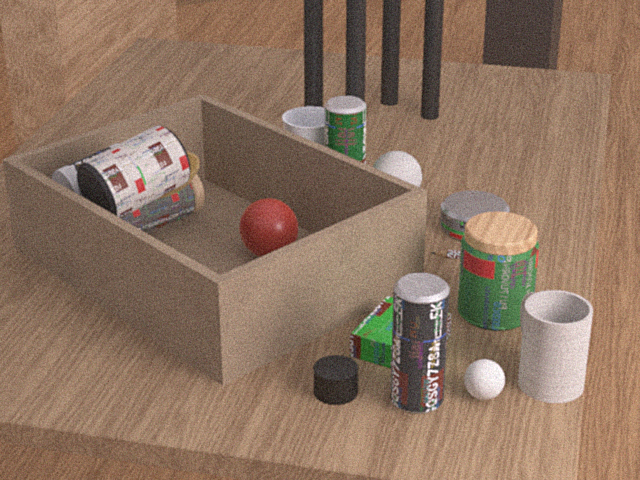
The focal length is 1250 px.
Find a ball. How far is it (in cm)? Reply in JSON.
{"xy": [484, 379], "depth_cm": 122.2}
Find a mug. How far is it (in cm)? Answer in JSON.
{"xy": [554, 345], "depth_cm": 120.9}
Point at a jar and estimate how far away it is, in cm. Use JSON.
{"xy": [496, 269], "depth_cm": 131.5}
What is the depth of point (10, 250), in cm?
152.1
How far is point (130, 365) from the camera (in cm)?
130.0
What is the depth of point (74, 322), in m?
1.375
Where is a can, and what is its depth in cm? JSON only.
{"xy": [419, 342], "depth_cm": 118.0}
